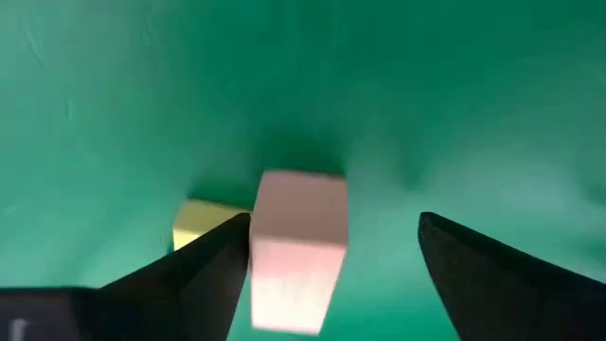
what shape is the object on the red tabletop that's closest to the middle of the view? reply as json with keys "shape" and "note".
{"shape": "rectangular block", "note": "the surface is green, not red"}
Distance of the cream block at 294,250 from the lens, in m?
~0.085 meters
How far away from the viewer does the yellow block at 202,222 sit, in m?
~0.113 meters
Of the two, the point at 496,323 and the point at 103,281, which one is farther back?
the point at 103,281
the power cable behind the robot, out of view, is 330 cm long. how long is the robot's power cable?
the power cable is 330 cm long.
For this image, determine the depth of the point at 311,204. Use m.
~0.093 meters
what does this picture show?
a robot gripper's dark fingers are open over a green surface, with a pale pink block and a yellow block near the left finger.
